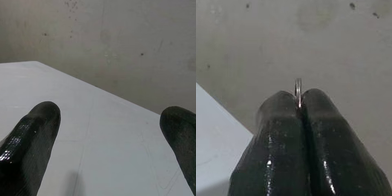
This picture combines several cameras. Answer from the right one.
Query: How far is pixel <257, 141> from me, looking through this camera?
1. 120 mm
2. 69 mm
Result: 2
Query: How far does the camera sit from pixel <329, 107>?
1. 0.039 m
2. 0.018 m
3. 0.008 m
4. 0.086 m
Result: 4
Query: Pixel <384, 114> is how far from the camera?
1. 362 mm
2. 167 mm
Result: 1
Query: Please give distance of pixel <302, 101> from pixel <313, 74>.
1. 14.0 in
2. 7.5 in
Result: 1
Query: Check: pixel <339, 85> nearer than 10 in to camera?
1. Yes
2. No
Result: 2
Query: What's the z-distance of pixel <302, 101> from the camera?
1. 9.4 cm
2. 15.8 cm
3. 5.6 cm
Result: 1
